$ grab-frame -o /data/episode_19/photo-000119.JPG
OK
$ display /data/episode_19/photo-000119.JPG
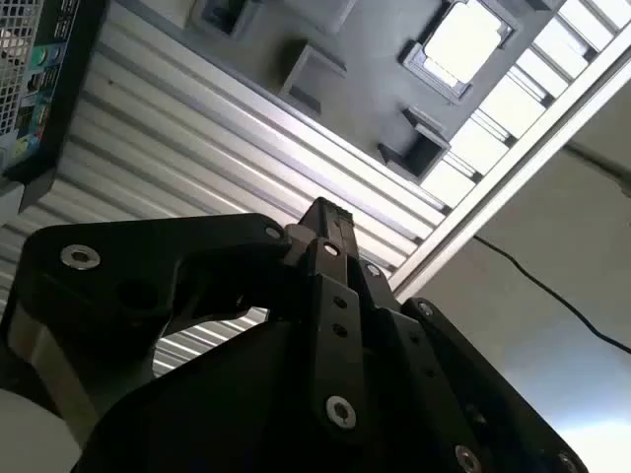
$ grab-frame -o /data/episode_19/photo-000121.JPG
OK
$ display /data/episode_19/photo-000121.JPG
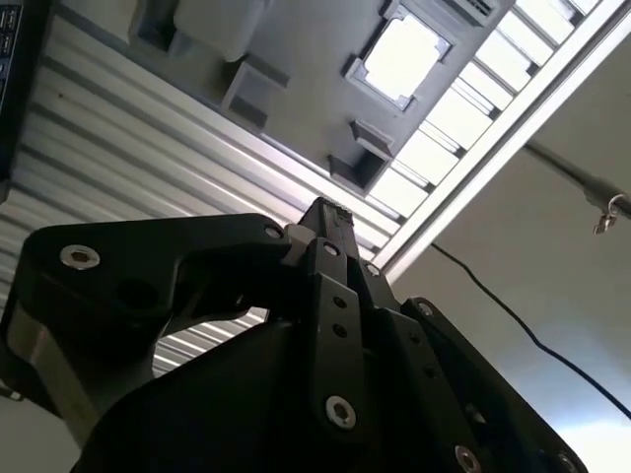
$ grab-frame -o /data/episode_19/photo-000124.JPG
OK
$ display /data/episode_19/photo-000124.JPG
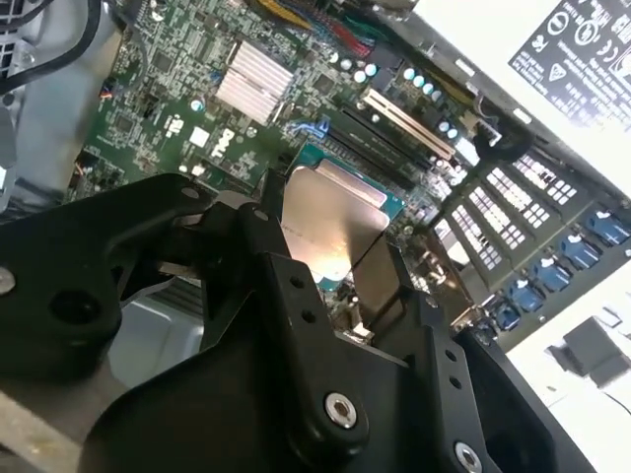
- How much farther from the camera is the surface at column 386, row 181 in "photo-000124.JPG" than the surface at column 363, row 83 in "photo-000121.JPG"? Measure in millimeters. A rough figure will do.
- 46mm.
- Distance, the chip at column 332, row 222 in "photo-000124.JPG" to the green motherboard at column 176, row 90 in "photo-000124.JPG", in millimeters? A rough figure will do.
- Approx. 210mm.
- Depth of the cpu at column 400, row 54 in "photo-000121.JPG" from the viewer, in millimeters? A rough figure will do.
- Approx. 273mm.
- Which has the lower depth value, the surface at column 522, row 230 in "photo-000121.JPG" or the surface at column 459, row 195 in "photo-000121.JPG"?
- The surface at column 459, row 195 in "photo-000121.JPG".
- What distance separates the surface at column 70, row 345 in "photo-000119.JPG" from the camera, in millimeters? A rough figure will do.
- Approx. 67mm.
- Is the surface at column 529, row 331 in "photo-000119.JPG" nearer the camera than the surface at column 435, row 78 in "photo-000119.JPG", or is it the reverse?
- The surface at column 435, row 78 in "photo-000119.JPG".
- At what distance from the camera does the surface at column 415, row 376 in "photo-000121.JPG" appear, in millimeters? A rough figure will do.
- Approx. 78mm.
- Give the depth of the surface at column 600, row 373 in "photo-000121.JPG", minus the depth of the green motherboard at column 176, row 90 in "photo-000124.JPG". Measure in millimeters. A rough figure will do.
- 1507mm.
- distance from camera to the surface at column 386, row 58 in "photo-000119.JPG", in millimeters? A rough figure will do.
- Approx. 288mm.
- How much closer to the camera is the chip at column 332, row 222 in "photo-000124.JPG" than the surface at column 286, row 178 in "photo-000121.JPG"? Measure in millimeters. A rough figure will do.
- 200mm.
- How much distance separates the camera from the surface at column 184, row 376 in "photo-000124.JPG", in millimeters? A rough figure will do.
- Approx. 64mm.
